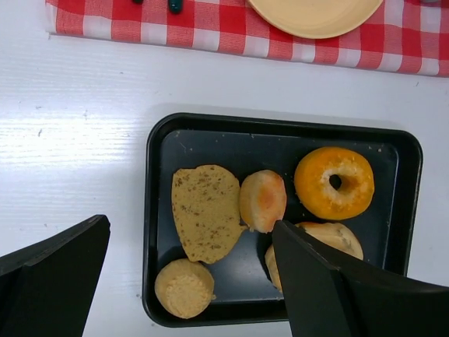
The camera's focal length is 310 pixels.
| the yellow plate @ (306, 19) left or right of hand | right |
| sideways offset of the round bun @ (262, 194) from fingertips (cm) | right by 6.8 |
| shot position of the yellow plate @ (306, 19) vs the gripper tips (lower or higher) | higher |
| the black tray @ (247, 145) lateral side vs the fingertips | right |
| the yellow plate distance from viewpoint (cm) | 33.7 |
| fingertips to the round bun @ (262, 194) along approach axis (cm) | 11.5 |
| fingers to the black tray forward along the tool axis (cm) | 18.5 |
